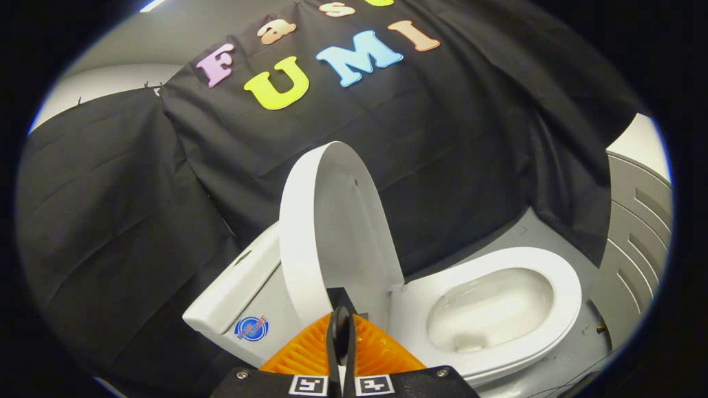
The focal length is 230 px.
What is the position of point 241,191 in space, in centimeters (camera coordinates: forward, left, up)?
(105.5, 57.2, 5.5)

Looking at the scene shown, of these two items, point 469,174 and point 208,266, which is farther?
point 469,174

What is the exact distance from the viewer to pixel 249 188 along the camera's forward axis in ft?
3.472

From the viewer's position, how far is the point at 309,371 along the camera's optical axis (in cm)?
6.8

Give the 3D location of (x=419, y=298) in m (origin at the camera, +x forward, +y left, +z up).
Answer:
(0.418, -0.141, -0.236)

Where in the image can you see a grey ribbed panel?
(640, 242)

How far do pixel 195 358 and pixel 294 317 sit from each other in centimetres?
77.4

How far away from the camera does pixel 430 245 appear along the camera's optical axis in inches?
44.30

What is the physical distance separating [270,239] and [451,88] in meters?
1.163

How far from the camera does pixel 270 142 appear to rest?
1.031 meters

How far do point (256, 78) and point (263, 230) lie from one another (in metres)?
0.957

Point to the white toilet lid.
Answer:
[340, 220]

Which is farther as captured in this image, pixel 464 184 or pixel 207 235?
pixel 464 184

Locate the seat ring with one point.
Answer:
(562, 289)

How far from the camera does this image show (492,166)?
1045 millimetres

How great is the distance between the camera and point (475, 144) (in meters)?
1.025

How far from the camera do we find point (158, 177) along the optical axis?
800mm

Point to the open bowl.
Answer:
(492,306)

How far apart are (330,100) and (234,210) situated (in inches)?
31.15

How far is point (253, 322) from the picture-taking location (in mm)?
243

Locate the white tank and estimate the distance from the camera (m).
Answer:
(231, 292), 0.245 m
